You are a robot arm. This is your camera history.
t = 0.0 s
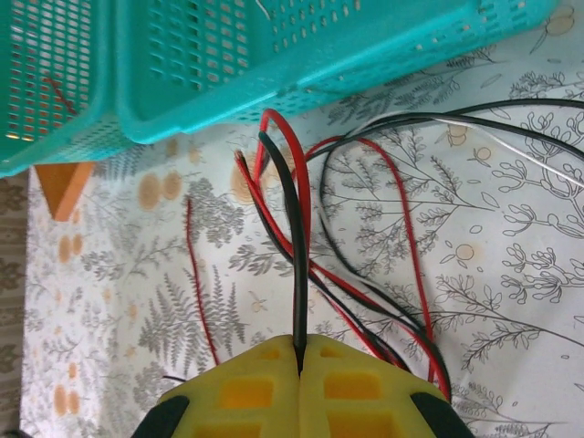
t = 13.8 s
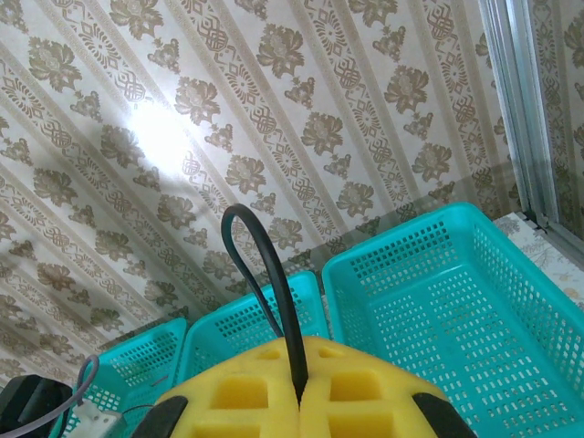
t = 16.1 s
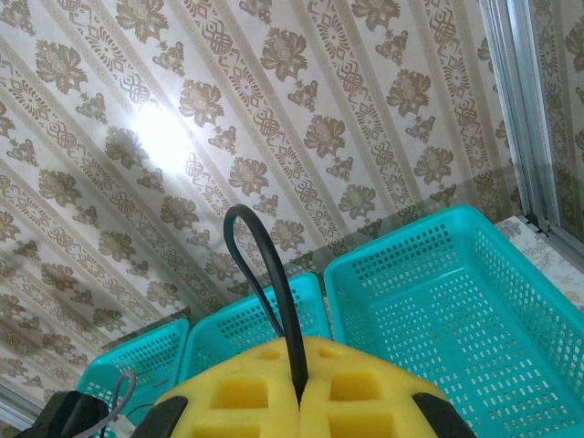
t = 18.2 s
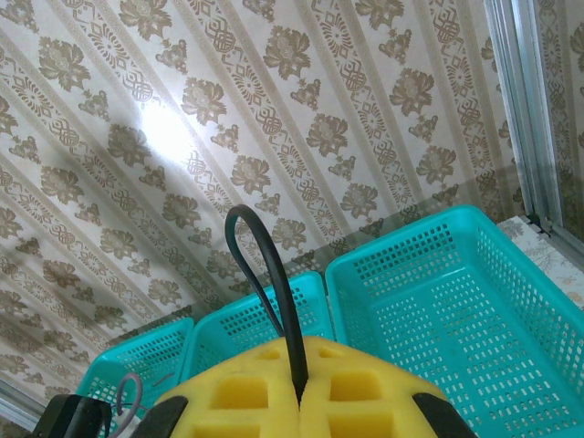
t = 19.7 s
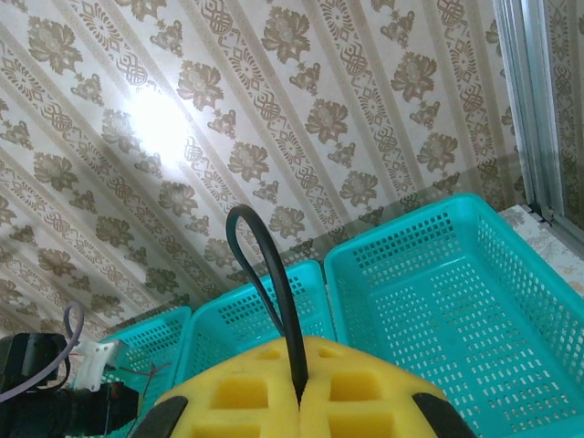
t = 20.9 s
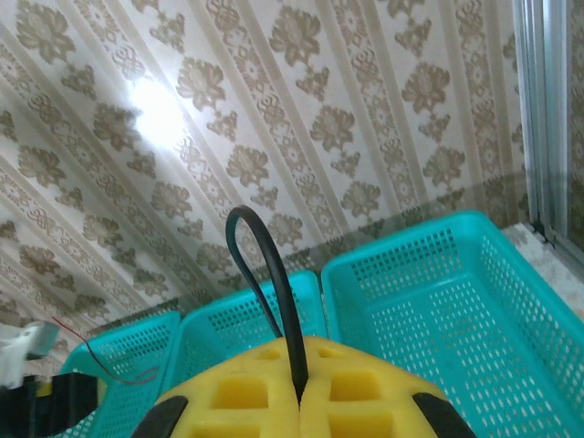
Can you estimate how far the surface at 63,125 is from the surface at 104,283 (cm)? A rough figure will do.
31cm.
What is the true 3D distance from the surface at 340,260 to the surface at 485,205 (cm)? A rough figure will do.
28cm.
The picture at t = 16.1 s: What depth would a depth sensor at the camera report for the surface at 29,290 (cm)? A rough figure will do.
69cm.
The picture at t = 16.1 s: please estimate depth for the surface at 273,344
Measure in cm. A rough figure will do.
8cm.
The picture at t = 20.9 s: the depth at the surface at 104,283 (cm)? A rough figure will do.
67cm.
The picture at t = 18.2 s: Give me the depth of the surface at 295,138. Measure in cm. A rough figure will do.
56cm.
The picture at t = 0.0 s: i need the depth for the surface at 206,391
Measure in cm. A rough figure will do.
7cm.
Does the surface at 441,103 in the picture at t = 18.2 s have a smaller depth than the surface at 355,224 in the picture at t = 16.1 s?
Yes.
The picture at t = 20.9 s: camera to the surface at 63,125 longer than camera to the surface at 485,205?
No.
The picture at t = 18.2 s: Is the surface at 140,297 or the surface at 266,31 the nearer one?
The surface at 266,31.
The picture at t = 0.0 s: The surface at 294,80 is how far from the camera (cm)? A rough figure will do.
14cm.
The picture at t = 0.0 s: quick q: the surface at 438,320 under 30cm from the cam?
Yes.
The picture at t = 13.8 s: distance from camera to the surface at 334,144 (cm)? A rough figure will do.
57cm.
